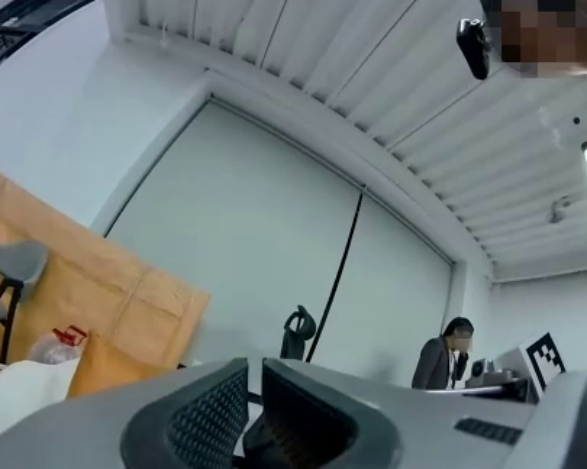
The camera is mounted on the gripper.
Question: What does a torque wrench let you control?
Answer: How tightly a bolt is turned

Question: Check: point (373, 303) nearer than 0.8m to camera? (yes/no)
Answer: No

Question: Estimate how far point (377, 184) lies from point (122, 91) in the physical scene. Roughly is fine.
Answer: 2.4m

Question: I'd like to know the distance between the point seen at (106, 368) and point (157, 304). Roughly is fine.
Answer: 0.6m

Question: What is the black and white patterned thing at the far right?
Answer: A square visual marker

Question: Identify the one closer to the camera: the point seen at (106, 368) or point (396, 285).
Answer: The point seen at (106, 368)

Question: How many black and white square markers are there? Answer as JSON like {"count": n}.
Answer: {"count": 1}

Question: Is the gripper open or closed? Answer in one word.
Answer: Open

